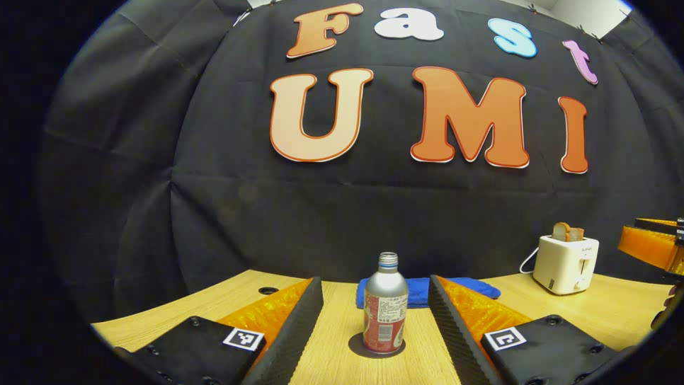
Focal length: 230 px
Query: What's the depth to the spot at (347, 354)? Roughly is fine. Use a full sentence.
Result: The depth of the spot at (347, 354) is 28 cm.
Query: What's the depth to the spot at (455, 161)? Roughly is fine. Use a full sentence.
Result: The depth of the spot at (455, 161) is 54 cm.
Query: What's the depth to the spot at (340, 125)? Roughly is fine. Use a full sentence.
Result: The depth of the spot at (340, 125) is 57 cm.
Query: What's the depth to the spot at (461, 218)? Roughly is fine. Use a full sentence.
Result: The depth of the spot at (461, 218) is 54 cm.
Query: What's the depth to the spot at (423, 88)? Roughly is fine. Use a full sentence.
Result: The depth of the spot at (423, 88) is 54 cm.
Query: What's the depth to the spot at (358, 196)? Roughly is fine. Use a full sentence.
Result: The depth of the spot at (358, 196) is 58 cm.
